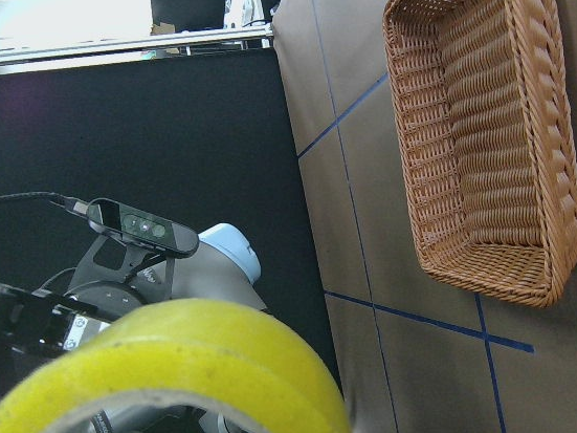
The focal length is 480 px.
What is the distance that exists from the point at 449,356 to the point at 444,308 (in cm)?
7.8

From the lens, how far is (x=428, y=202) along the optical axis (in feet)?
1.998

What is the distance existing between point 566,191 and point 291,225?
1024 millimetres

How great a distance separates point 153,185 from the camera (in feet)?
4.427

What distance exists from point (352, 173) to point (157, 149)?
0.619 meters

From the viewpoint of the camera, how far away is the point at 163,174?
1356 mm

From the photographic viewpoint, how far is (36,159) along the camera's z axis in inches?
51.08

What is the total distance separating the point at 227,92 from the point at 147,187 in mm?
355

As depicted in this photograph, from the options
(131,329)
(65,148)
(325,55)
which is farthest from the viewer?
(65,148)

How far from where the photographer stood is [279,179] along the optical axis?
141.4 centimetres

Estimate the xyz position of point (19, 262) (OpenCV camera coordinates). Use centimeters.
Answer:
(-69.4, 11.9, 125.2)

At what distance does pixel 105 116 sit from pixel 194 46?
32.1 centimetres

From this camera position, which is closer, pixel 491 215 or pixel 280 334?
pixel 280 334

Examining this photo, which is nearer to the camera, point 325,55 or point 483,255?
point 483,255

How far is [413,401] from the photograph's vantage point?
0.900 metres

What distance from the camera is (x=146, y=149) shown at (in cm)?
135.0

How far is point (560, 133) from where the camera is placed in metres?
0.425

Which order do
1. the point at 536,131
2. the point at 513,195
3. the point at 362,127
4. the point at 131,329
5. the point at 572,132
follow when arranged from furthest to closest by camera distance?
the point at 362,127, the point at 513,195, the point at 572,132, the point at 536,131, the point at 131,329

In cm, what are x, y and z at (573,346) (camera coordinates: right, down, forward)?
(28.3, 12.9, 47.9)

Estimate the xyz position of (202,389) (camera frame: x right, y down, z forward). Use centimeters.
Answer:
(-2.0, 4.0, 11.2)

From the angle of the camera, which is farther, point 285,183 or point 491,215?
point 285,183

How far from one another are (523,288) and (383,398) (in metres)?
0.696

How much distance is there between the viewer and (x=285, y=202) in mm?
1413
